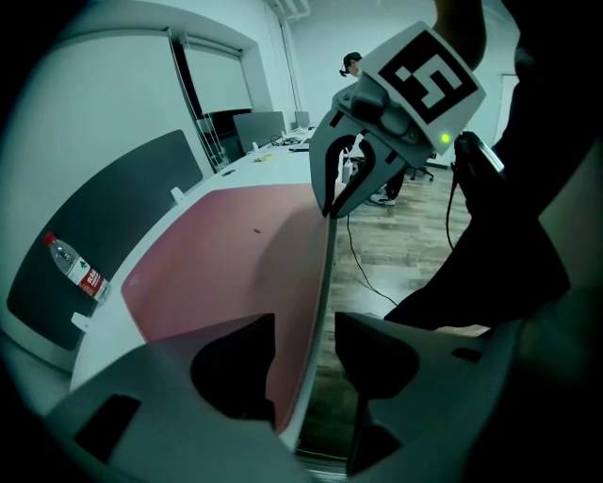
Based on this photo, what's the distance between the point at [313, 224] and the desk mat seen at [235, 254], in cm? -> 12.4 centimeters
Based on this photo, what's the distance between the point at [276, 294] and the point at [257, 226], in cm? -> 12.8 centimeters
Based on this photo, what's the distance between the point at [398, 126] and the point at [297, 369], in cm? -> 22.3 centimeters
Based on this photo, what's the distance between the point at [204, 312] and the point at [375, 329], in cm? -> 17.6 centimeters
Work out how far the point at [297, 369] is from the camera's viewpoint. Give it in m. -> 0.100 meters
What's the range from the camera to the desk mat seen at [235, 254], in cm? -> 19.5 centimeters
